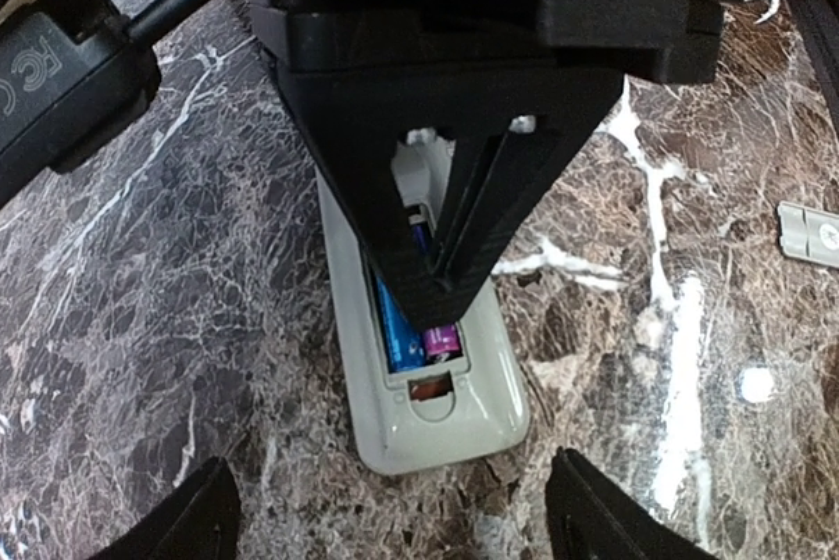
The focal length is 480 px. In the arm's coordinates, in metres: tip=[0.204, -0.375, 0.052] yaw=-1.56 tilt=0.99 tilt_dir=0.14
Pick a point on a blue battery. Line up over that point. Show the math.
Blue battery: pixel (404, 348)
Where the gripper would land: (420, 484)
Offset right in the image: about -0.001 m
Offset up in the image: about 0.037 m
Image right, in the arm's axes = (cos(yaw), sin(yaw)) = (cos(-1.56), sin(-1.56)) = (0.011, -1.000)
Image up, in the arm's axes = (-sin(yaw), cos(yaw)) = (1.000, 0.011)
Move = offset right * image right + offset up * image up = -0.001 * (0.011, -1.000) + 0.037 * (1.000, 0.011) = (0.037, 0.001) m
Target = tip + move = (0.204, -0.375) + (0.037, 0.001) = (0.241, -0.374) m
Length of the move = sqrt(0.037^2 + 0.001^2) = 0.037 m
Lined up before the move (within 0.02 m)? 0.037 >= 0.02, so no
